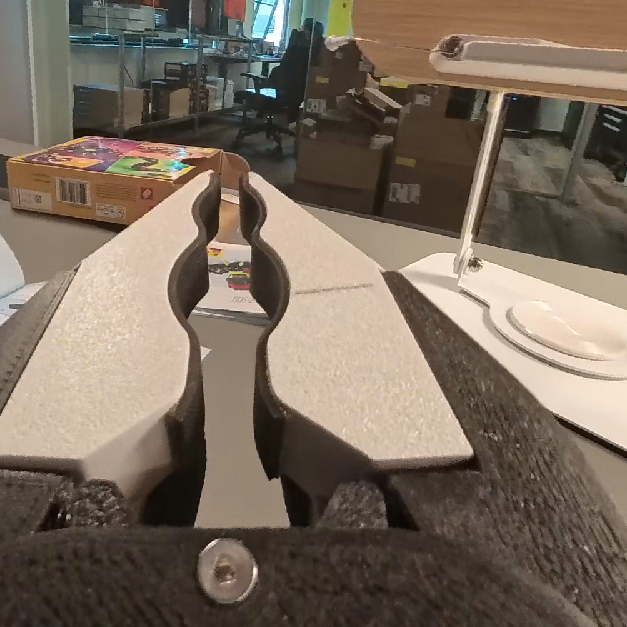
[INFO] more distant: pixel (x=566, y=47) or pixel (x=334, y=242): pixel (x=566, y=47)
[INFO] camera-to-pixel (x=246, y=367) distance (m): 0.27
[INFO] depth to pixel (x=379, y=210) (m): 2.90
